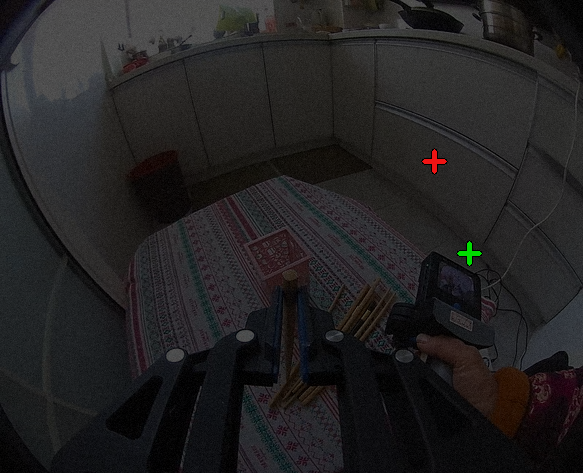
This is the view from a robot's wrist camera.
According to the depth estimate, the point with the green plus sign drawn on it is 70.8cm from the camera.
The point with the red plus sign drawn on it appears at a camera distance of 72.9cm.
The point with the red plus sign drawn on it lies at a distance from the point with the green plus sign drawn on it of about 40.4cm.
